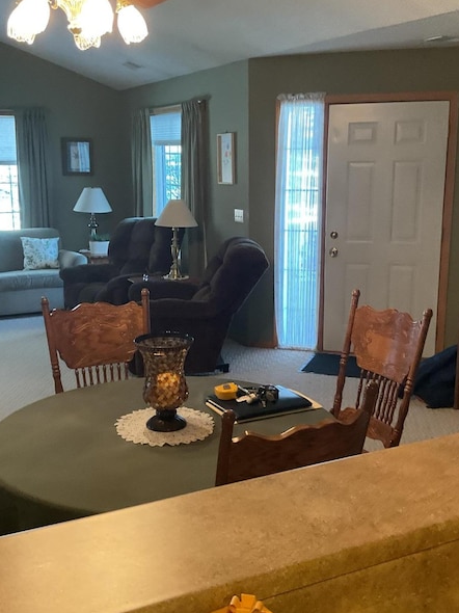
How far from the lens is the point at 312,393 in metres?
4.79

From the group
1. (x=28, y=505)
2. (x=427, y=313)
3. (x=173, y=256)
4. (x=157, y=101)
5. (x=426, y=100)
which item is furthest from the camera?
(x=157, y=101)

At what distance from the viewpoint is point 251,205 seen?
5.79 meters

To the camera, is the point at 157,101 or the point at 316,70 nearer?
the point at 316,70

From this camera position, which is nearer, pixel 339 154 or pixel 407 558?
pixel 407 558

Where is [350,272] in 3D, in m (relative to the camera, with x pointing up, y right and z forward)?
(0.27, 0.98, 5.66)

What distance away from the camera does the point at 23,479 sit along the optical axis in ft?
6.05

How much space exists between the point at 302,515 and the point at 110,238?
6.68 metres

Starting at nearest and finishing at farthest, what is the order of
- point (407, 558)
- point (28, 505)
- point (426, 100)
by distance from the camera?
point (407, 558)
point (28, 505)
point (426, 100)

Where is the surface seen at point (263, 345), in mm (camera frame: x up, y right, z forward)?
(-337, 291, 6025)

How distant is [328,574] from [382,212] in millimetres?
4667

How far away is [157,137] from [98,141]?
102 cm

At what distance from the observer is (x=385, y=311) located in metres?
2.76

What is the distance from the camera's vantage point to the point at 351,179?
18.1 ft

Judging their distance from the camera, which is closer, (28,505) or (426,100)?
(28,505)

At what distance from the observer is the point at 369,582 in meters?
1.15

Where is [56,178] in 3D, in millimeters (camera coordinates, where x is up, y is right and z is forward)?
(1499, -2022, 8103)

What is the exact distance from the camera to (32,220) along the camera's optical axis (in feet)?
26.1

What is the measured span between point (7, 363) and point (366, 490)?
4.75m

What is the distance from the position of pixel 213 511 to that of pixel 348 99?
4.75 meters

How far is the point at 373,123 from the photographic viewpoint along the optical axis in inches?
212

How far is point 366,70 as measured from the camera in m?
5.34

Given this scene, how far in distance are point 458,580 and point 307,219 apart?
4.70 metres
